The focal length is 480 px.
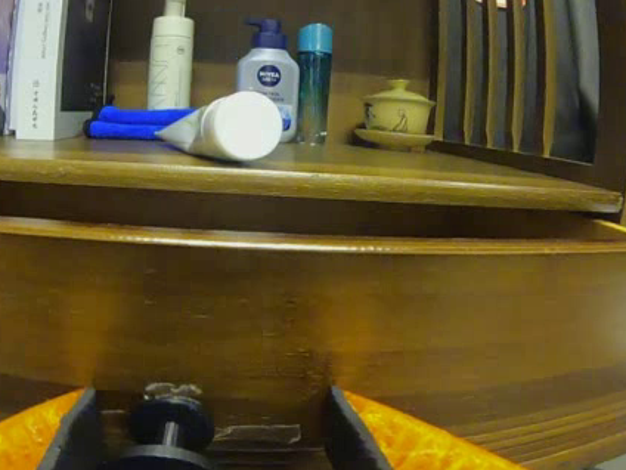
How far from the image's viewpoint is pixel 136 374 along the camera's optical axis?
13.6 cm

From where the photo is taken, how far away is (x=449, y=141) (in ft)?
1.77

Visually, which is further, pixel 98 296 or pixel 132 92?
pixel 132 92

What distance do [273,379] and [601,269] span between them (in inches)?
4.86

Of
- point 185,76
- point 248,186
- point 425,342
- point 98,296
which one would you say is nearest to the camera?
point 98,296

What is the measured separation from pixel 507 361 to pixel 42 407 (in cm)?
15.2

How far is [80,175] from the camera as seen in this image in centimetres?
21.8

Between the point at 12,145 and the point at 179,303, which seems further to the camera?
the point at 12,145

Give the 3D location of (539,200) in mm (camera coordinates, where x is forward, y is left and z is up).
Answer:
(259, -133, 21)

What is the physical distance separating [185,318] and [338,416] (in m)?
0.06

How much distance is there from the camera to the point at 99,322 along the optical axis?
129mm

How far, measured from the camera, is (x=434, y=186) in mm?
248

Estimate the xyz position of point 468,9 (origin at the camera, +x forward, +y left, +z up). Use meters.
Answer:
(0.458, -0.182, 0.274)

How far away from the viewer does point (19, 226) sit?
4.73 inches

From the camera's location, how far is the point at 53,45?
0.31 m

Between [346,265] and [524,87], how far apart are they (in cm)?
35.1

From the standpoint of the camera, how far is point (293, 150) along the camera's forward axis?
0.39 metres

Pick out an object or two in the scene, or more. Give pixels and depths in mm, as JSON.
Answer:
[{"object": "white tube", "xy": [226, 127], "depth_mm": 229}, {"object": "slim teal bottle", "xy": [313, 83], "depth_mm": 465}, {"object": "saucer", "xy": [396, 139], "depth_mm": 482}, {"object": "white pump bottle", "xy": [172, 45], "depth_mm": 424}, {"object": "drawer", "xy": [214, 321], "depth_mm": 135}, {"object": "folded blue cloth", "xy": [140, 118], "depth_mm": 383}]
